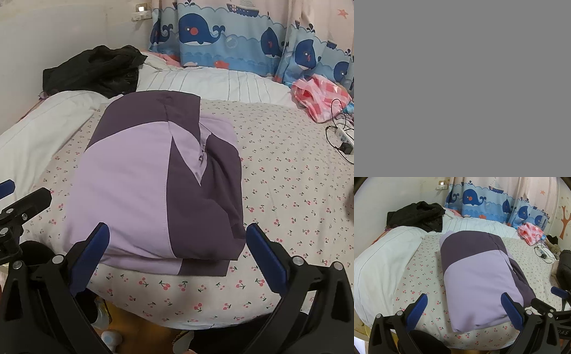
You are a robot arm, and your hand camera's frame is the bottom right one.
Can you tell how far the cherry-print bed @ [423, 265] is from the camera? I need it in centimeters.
41.0 cm
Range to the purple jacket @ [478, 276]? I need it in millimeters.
220 mm
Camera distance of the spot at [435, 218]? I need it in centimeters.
71.4 cm
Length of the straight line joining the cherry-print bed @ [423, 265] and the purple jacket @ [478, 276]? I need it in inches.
11.8 in
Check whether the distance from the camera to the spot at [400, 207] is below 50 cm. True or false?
False
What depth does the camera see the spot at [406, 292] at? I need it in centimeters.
27.5 cm
